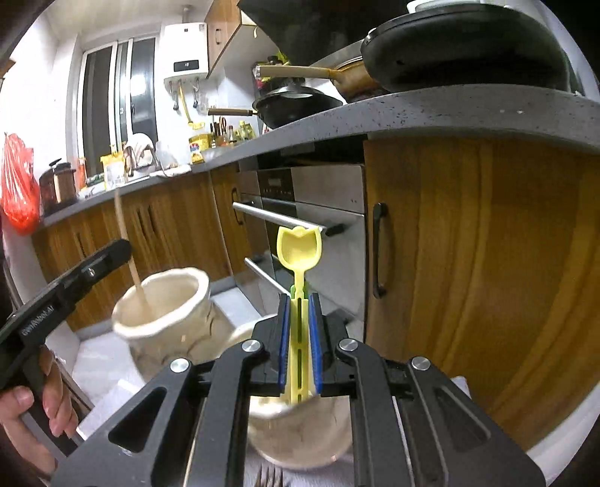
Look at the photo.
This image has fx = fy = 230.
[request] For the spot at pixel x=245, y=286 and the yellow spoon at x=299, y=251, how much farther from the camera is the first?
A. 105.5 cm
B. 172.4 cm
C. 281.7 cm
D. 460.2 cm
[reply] A.
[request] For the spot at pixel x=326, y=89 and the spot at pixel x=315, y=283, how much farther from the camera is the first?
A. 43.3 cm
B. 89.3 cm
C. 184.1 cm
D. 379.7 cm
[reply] A.
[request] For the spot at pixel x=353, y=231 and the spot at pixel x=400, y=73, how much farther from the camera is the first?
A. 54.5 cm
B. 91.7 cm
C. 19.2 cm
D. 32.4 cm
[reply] C.
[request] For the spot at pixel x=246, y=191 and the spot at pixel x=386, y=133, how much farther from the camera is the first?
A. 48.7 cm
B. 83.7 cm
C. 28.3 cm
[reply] A.
